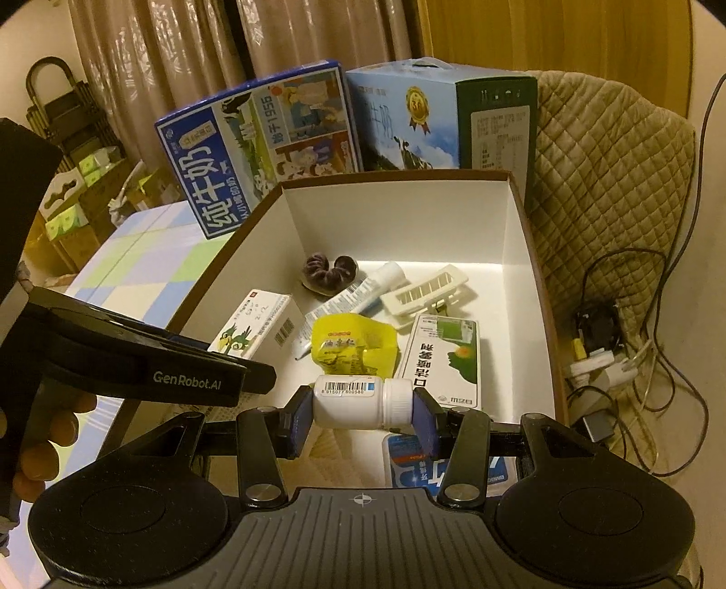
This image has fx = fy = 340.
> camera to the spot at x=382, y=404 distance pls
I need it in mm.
about 138 millimetres
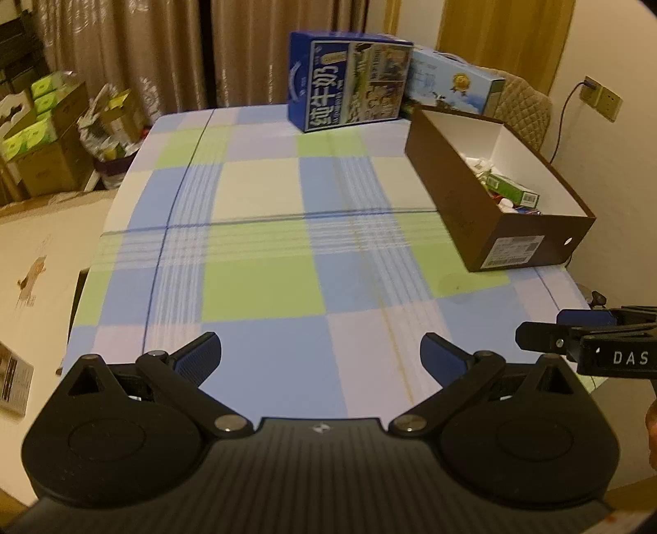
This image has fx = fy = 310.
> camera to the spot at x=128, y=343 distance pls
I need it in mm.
about 303 millimetres
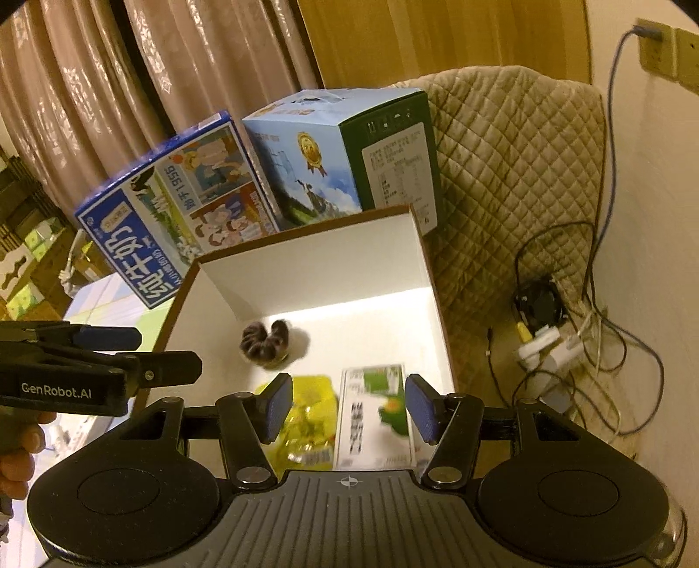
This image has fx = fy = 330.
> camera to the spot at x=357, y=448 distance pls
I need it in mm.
about 211 millimetres
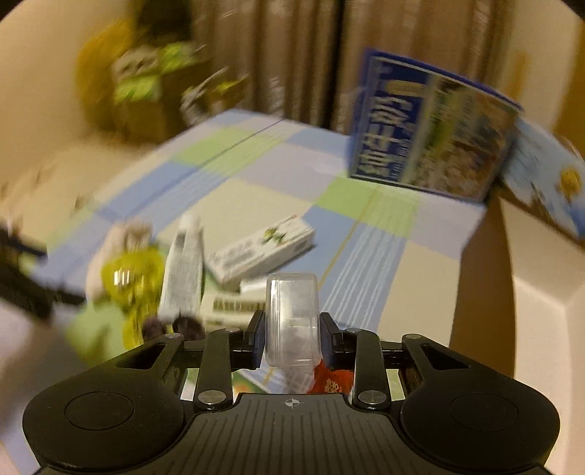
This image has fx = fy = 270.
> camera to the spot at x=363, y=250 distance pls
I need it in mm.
about 341 millimetres
